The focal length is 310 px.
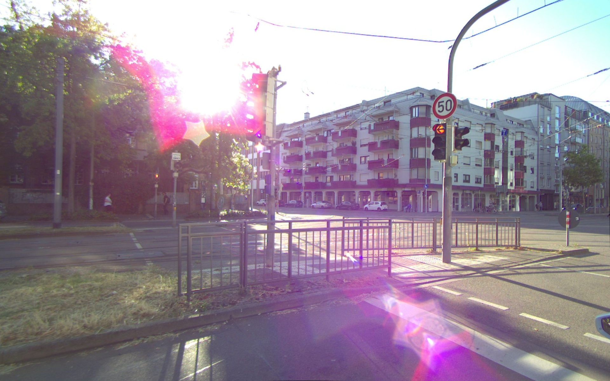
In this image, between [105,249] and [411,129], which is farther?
[411,129]

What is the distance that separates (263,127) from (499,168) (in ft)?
203

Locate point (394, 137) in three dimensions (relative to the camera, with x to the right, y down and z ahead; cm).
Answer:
(1294, -793, 4637)

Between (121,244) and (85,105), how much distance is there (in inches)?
664

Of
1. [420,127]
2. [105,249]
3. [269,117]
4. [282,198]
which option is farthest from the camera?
[282,198]

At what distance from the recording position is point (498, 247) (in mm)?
9140

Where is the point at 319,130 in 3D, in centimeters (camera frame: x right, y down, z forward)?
(230, -1146, 5965)

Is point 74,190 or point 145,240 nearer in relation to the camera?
point 145,240

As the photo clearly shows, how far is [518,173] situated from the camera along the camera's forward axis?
5857 centimetres

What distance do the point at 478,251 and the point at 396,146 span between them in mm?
40056

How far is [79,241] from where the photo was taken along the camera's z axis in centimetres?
1009

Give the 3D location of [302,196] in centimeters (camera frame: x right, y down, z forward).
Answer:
(-102, 66, 6139)

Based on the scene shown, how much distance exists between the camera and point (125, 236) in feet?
37.6

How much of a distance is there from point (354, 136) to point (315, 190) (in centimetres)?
1707

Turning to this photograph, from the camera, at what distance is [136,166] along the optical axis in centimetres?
4124

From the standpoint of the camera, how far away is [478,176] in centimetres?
5247

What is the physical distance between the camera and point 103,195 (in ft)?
69.2

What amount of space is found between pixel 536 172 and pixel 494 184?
72.7ft

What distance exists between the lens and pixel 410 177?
144ft

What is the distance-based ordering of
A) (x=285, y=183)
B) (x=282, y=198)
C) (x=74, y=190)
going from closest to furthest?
(x=74, y=190)
(x=285, y=183)
(x=282, y=198)

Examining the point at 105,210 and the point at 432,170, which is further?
the point at 432,170

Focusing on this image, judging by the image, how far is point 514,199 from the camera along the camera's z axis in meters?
59.3

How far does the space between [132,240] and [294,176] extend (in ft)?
185
